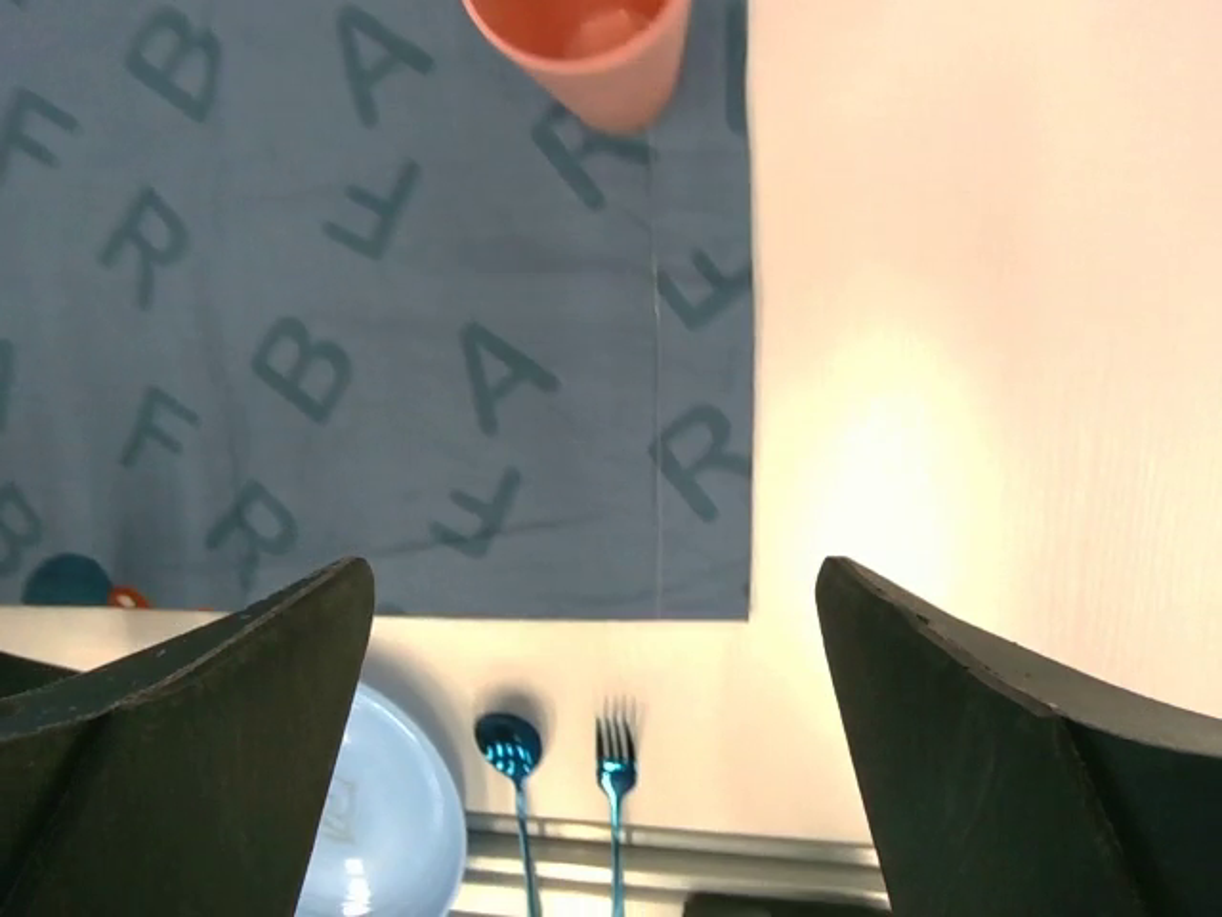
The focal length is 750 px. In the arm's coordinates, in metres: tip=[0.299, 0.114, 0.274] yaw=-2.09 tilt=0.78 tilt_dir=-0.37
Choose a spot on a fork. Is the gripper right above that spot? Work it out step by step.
Fork: pixel (613, 730)
Where the gripper would land: (665, 454)
Offset right in the picture ≈ -0.027 m
Offset up in the picture ≈ -0.163 m
Picture right, in the arm's axes = (cos(yaw), sin(yaw)) = (cos(-2.09), sin(-2.09)) = (-0.496, -0.868)
Picture up, in the arm's axes = (-sin(yaw), cos(yaw)) = (0.868, -0.496)
Move = offset right * picture right + offset up * picture up = -0.027 * (-0.496, -0.868) + (-0.163) * (0.868, -0.496) = (-0.128, 0.104) m
New position = tip + move = (0.299, 0.114) + (-0.128, 0.104) = (0.171, 0.218) m
Length of the move = sqrt((-0.128)^2 + 0.104^2) = 0.165 m
Lined up (within 0.02 m)? 0.165 >= 0.02, so no
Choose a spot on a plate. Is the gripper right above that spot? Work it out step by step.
Plate: pixel (388, 854)
Where the gripper would land: (665, 454)
Offset right in the picture ≈ -0.167 m
Offset up in the picture ≈ -0.256 m
Picture right, in the arm's axes = (cos(yaw), sin(yaw)) = (cos(-2.09), sin(-2.09)) = (-0.496, -0.868)
Picture up, in the arm's axes = (-sin(yaw), cos(yaw)) = (0.868, -0.496)
Move = offset right * picture right + offset up * picture up = -0.167 * (-0.496, -0.868) + (-0.256) * (0.868, -0.496) = (-0.139, 0.272) m
New position = tip + move = (0.299, 0.114) + (-0.139, 0.272) = (0.160, 0.386) m
Length of the move = sqrt((-0.139)^2 + 0.272^2) = 0.305 m
Lined up (within 0.02 m)? 0.305 >= 0.02, so no
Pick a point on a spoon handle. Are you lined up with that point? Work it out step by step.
Spoon handle: pixel (524, 839)
Where the gripper would land: (665, 454)
Offset right in the picture ≈ -0.082 m
Offset up in the picture ≈ -0.238 m
Picture right, in the arm's axes = (cos(yaw), sin(yaw)) = (cos(-2.09), sin(-2.09)) = (-0.496, -0.868)
Picture up, in the arm's axes = (-sin(yaw), cos(yaw)) = (0.868, -0.496)
Move = offset right * picture right + offset up * picture up = -0.082 * (-0.496, -0.868) + (-0.238) * (0.868, -0.496) = (-0.166, 0.189) m
New position = tip + move = (0.299, 0.114) + (-0.166, 0.189) = (0.133, 0.303) m
Length of the move = sqrt((-0.166)^2 + 0.189^2) = 0.252 m
Lined up (within 0.02 m)? 0.252 >= 0.02, so no
